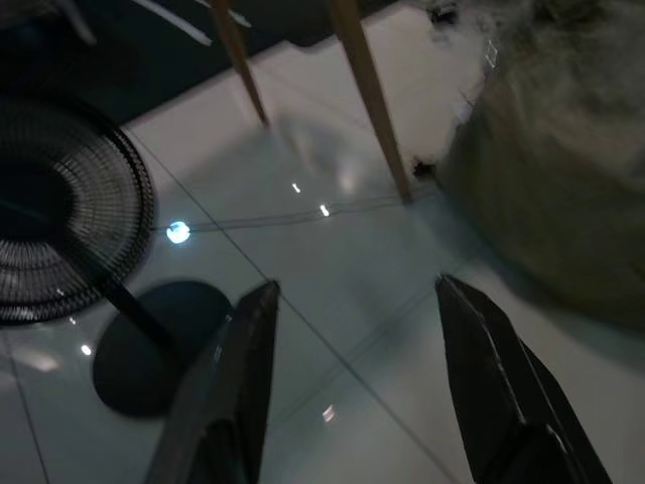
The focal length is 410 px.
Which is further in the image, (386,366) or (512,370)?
(386,366)

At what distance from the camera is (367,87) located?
0.688 meters

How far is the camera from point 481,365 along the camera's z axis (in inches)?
3.21

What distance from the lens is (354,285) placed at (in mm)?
920

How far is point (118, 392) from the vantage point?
0.833m

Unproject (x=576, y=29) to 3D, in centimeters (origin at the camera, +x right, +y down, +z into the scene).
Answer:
(36.3, -30.7, 59.9)

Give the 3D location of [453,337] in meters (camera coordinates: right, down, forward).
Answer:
(0.031, 0.024, 0.102)

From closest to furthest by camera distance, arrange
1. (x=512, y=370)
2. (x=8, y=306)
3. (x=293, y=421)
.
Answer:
1. (x=512, y=370)
2. (x=8, y=306)
3. (x=293, y=421)

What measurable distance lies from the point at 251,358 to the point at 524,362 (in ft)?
0.166

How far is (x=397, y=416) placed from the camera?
2.442 feet

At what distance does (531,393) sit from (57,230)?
62.8 cm

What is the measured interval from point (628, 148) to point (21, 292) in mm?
797

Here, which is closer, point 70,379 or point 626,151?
point 626,151

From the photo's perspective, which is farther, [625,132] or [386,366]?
[386,366]

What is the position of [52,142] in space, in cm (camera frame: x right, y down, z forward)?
(-36.9, -12.9, 54.2)

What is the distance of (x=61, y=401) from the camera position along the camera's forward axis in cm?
86.7

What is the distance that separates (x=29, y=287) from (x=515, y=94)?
0.731 meters

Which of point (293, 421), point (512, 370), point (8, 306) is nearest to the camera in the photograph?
point (512, 370)

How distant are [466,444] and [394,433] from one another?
0.715m

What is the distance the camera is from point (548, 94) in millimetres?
587

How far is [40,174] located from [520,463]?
63.6 cm

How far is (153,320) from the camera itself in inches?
31.80

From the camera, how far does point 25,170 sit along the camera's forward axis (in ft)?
1.718
